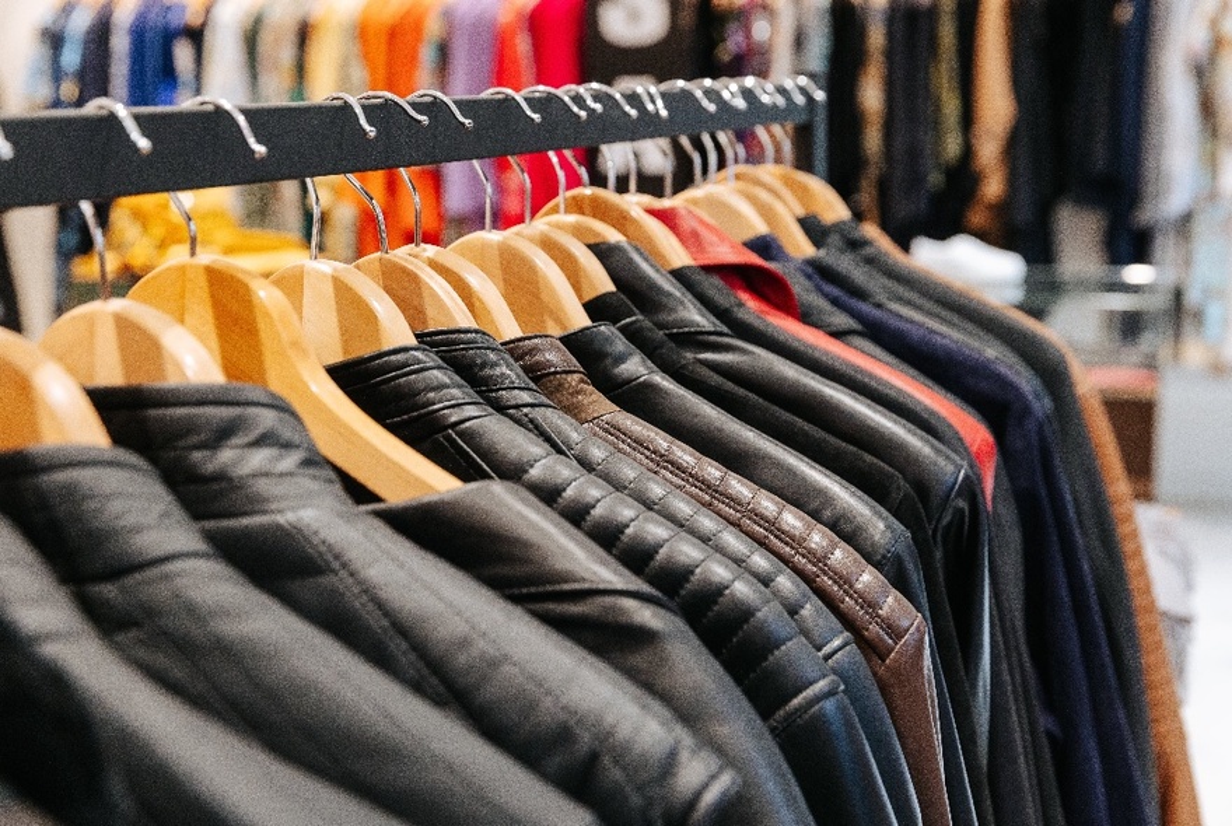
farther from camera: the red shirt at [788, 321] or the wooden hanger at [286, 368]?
the red shirt
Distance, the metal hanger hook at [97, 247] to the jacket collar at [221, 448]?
about 13.9 cm
